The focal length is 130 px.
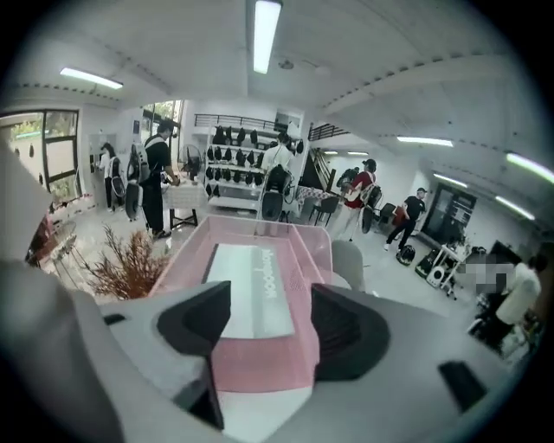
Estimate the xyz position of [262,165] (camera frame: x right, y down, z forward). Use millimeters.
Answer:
(-121, -847, 1860)

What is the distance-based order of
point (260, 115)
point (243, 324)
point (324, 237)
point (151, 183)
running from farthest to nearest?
point (260, 115), point (151, 183), point (324, 237), point (243, 324)

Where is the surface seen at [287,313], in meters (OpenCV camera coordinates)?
(0.025, 0.136, 0.170)

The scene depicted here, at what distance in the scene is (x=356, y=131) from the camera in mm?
2768

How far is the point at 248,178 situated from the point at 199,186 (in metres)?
1.11

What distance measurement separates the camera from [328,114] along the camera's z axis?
7.837ft

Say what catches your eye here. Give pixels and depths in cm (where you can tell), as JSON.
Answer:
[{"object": "organizer", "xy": [259, 355]}, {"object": "notebook", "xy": [252, 290], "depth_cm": 19.7}]

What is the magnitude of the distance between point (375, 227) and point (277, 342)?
4860 millimetres

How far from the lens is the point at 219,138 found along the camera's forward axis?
227.3 cm

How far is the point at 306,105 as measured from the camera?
241.0 cm

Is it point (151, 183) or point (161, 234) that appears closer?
point (151, 183)

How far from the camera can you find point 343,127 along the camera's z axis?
2.70 metres

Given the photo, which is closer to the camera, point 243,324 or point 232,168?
point 243,324

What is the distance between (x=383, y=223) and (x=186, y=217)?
5.33 m

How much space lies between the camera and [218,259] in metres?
0.24

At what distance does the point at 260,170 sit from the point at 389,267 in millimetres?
3339

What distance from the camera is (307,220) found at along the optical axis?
3.23m

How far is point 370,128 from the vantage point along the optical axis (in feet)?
8.42
